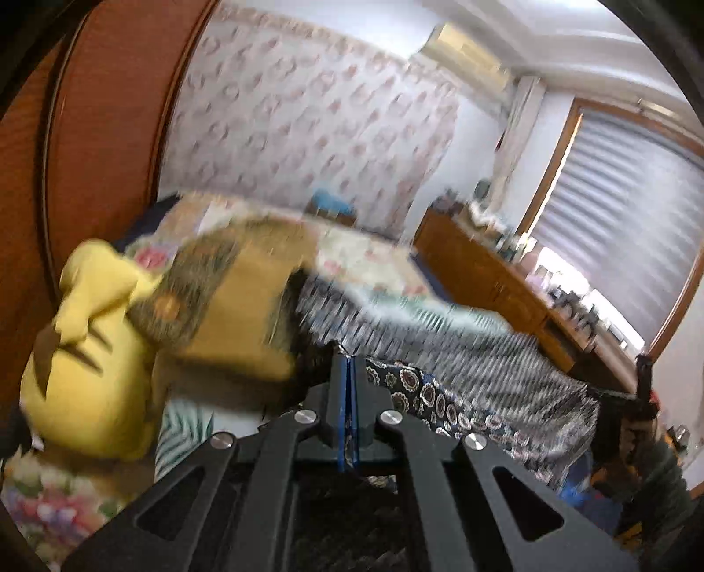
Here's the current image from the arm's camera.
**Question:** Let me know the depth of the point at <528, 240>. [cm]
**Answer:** 174.1 cm

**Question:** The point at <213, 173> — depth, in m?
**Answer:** 1.714 m

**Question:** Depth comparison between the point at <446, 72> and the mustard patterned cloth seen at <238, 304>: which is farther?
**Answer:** the point at <446, 72>

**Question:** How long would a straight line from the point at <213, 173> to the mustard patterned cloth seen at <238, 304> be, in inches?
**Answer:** 77.0 in

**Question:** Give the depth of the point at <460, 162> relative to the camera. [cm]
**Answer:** 214.4 cm

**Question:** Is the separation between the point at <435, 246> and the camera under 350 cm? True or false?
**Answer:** true

